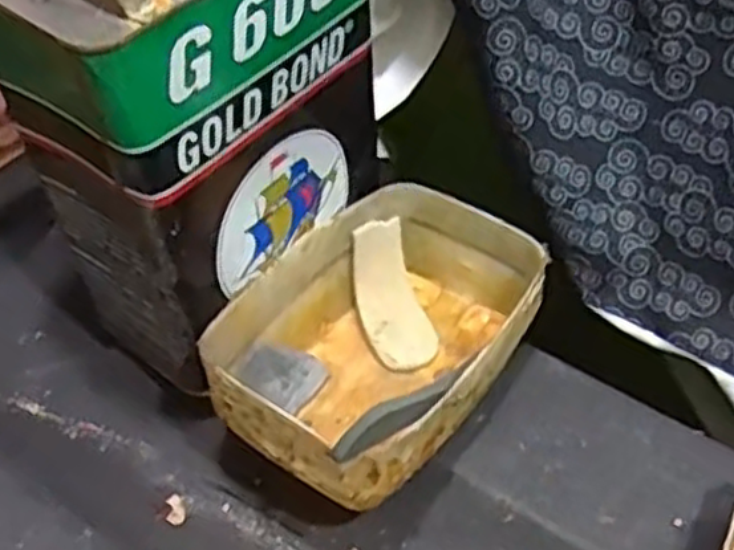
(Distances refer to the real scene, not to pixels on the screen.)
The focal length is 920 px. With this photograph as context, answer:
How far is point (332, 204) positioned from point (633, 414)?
0.21 m

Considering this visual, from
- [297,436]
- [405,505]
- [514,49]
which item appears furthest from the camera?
[514,49]

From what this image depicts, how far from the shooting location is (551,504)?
0.47 metres

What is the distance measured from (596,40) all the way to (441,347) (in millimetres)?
215

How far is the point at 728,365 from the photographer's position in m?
0.56

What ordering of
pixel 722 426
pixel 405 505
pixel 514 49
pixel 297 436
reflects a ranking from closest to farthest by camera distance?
1. pixel 297 436
2. pixel 405 505
3. pixel 514 49
4. pixel 722 426

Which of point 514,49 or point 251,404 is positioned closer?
point 251,404

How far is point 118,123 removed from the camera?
0.38m

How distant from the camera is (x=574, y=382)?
1.731ft

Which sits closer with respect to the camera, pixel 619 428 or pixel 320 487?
pixel 320 487

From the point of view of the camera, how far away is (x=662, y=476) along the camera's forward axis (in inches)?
19.02

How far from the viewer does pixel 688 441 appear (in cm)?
50.1

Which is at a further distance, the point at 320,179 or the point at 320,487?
the point at 320,179

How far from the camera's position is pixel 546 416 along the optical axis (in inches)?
20.13

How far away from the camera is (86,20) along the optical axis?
1.231 ft

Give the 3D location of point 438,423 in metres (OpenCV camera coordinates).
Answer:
(0.035, 0.072, 0.445)

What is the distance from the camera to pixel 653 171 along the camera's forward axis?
58.2 cm

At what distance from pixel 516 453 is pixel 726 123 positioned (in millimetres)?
233

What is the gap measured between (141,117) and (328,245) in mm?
168

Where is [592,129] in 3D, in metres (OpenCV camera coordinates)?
(0.143, -0.093, 0.585)

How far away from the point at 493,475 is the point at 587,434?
0.06m

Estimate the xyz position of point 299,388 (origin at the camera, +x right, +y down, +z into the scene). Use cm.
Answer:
(-3.8, 6.4, 51.3)

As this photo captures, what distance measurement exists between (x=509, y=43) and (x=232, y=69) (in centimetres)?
20.0
